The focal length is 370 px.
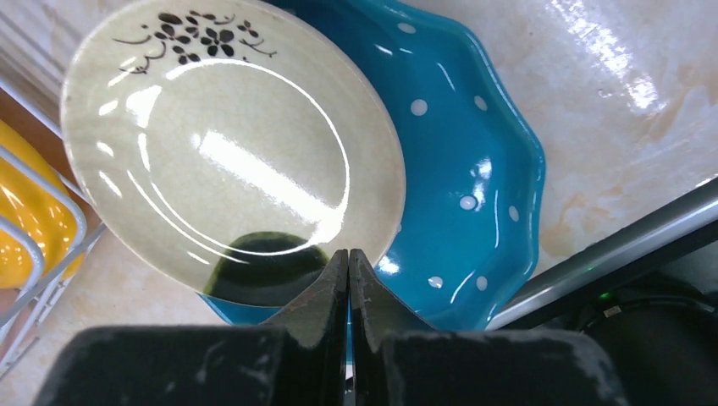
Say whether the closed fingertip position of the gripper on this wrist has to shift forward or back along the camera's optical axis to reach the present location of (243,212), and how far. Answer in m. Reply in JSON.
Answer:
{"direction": "forward", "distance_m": 0.030}

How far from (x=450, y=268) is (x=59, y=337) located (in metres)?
0.35

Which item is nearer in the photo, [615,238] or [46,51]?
[615,238]

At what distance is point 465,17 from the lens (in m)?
0.14

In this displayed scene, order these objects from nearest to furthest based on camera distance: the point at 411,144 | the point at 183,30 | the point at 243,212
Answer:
the point at 183,30 < the point at 411,144 < the point at 243,212

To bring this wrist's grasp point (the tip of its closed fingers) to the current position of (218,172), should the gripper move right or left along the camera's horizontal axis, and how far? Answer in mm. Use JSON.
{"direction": "left", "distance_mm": 62}

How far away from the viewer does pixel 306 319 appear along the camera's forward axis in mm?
79

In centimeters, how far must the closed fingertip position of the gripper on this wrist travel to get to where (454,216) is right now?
5.5

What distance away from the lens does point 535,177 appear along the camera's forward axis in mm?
140

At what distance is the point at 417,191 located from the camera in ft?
0.55

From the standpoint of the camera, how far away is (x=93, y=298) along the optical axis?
28.2 cm

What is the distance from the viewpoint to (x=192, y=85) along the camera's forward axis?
15.1 centimetres

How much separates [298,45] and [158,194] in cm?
10.3

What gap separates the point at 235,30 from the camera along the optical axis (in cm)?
13.2

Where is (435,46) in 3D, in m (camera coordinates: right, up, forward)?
(0.028, 0.057, 0.131)

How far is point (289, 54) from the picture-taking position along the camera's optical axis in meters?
0.14

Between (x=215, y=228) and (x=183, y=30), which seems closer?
(x=183, y=30)

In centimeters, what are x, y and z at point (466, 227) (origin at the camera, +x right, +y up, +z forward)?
(5.0, -1.1, 17.2)

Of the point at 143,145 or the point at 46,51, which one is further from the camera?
the point at 46,51

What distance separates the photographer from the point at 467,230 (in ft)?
0.56

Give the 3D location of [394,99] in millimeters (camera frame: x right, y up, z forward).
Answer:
(14, 44, 151)

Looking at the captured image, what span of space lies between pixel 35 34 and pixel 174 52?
0.11m

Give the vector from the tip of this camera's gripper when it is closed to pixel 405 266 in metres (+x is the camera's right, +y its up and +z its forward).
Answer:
(0.028, -0.011, 0.040)

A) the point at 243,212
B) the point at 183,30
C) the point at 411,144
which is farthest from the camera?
the point at 243,212

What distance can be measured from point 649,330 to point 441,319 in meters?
0.09

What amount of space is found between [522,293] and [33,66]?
0.29 metres

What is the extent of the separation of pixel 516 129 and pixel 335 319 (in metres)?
0.10
